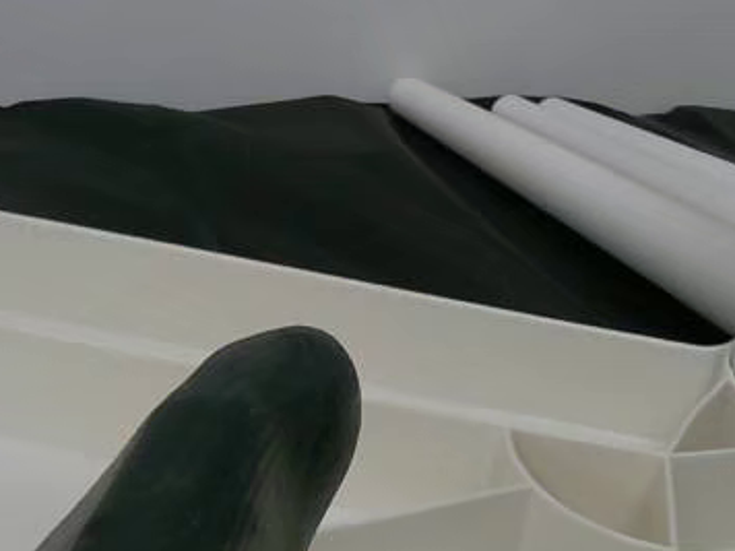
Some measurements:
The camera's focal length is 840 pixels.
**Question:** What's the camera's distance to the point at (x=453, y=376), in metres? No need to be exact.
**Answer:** 0.22 m

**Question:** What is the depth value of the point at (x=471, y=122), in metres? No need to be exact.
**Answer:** 0.45 m

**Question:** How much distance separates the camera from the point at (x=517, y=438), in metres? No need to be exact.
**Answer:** 0.19 m

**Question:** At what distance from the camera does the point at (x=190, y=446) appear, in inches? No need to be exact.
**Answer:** 3 in

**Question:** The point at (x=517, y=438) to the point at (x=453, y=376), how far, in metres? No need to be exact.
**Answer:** 0.04 m

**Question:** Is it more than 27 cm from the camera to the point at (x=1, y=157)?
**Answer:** yes

